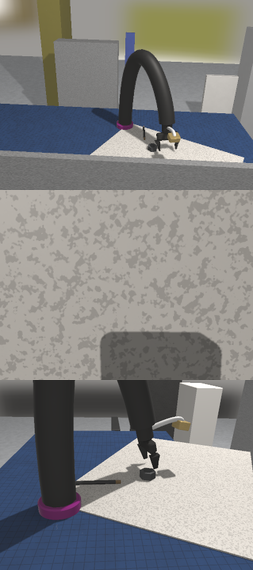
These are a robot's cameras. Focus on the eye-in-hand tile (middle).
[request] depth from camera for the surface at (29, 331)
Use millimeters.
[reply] 112 mm.
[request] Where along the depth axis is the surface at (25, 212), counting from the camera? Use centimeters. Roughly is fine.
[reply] 11 cm.
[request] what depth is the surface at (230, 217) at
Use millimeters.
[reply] 124 mm.
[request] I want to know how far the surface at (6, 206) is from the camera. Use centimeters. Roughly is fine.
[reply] 11 cm.
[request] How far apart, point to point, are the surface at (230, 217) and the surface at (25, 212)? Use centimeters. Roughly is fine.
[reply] 8 cm.
